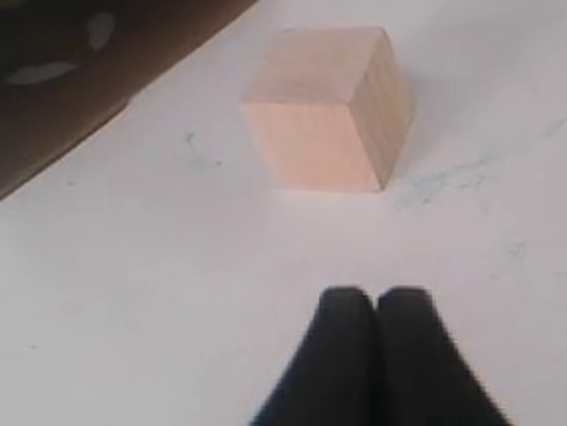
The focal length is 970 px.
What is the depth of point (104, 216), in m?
0.525
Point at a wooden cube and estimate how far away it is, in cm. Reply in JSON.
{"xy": [330, 111], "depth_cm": 44.8}
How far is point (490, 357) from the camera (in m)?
0.388
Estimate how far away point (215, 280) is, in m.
0.464
